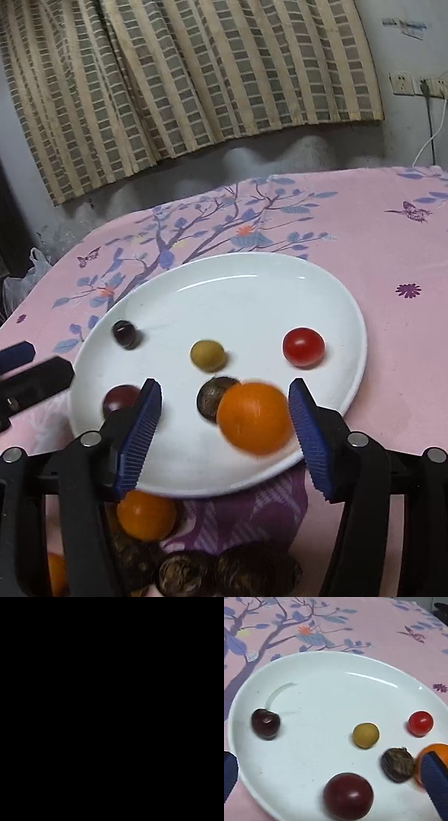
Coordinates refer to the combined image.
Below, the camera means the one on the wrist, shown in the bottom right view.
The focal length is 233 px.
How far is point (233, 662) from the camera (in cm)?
30.9
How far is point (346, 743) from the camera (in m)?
0.238
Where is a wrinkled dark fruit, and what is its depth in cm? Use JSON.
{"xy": [397, 764], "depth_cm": 20.3}
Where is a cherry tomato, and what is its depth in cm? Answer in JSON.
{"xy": [420, 723], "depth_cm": 25.1}
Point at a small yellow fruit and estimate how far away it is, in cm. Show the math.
Location: (365, 735)
Edges: (351, 736), (379, 736)
Span in the image = 379 - 351 = 28 px
True span ≈ 2.8 cm
Depth = focal length * true span / span in the image = 233 * 2.8 / 28 = 23.3 cm
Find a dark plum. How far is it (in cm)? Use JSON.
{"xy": [349, 796], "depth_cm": 15.1}
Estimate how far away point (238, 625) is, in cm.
38.0
